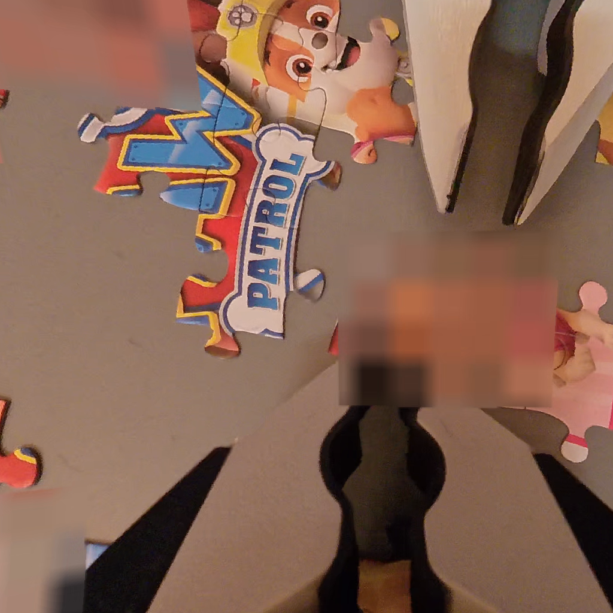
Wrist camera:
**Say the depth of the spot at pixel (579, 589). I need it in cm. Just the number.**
5.6

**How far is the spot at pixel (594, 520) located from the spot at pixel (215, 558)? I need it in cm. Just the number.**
6.1

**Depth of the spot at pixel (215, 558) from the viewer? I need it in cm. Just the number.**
7.1

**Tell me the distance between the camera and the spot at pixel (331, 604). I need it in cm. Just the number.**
6.3

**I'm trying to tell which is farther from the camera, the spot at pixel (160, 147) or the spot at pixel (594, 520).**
spot at pixel (160, 147)

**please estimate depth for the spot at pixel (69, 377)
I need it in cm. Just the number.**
15.6

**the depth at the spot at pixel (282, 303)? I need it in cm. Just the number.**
16.2

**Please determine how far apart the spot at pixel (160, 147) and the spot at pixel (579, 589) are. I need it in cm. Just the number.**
17.6

